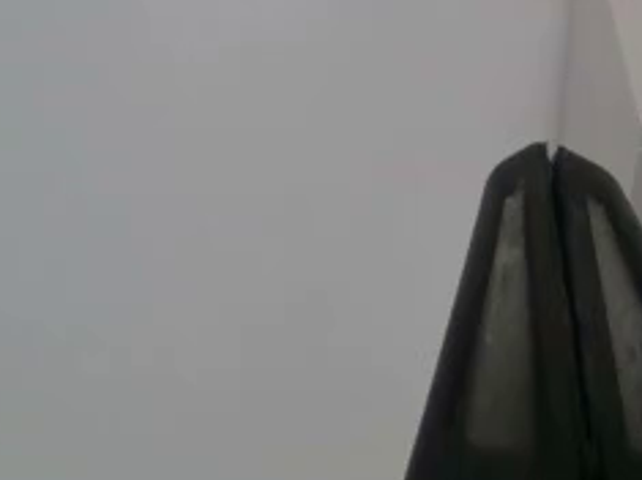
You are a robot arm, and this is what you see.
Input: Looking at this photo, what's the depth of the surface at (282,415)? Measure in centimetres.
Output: Roughly 80.8 centimetres from the viewpoint.
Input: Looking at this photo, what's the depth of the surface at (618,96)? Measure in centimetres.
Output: Roughly 34.0 centimetres from the viewpoint.
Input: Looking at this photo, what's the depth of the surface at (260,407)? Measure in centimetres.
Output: Roughly 80.6 centimetres from the viewpoint.
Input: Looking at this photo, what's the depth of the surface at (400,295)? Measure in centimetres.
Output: Roughly 70.5 centimetres from the viewpoint.
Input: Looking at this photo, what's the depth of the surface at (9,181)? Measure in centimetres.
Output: Roughly 68.9 centimetres from the viewpoint.
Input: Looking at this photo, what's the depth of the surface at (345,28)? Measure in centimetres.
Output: Roughly 58.0 centimetres from the viewpoint.
